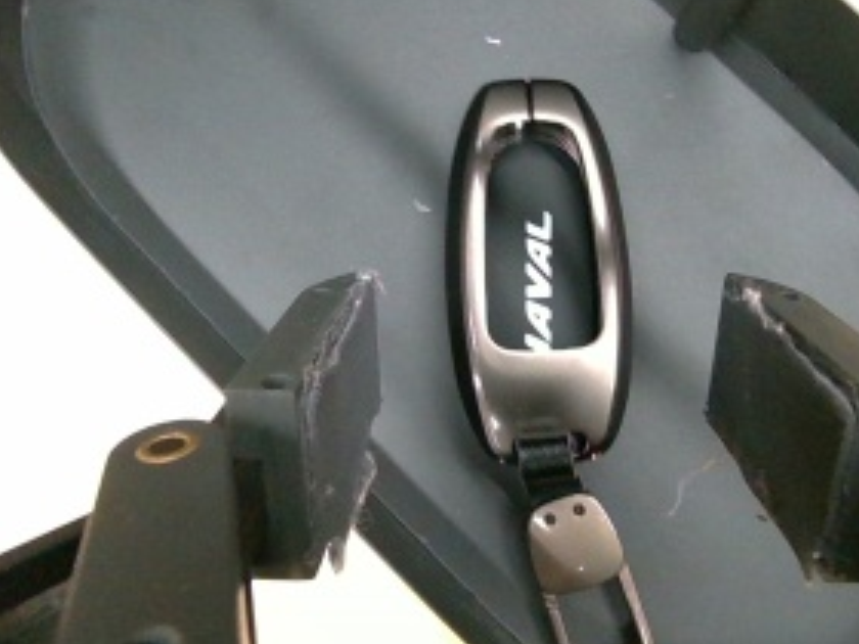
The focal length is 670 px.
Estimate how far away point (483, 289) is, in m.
0.148
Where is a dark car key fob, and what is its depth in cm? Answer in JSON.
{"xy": [535, 268], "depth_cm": 15.2}
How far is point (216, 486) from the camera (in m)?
0.063
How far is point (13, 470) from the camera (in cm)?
15.5
